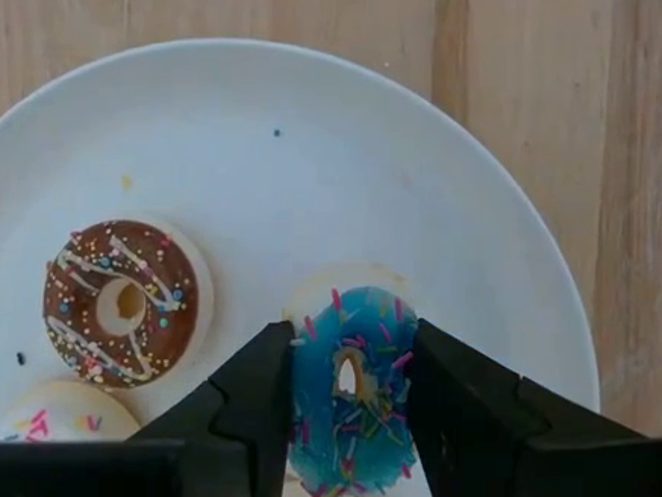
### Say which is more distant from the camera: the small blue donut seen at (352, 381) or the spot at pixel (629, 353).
the spot at pixel (629, 353)

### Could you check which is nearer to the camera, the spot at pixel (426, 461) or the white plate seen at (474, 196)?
the spot at pixel (426, 461)

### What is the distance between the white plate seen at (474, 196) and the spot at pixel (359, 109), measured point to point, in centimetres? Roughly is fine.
4 centimetres

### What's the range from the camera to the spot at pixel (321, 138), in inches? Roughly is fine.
5 inches

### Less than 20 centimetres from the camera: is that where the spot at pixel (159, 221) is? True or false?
true

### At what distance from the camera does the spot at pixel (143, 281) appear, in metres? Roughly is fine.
0.13 metres

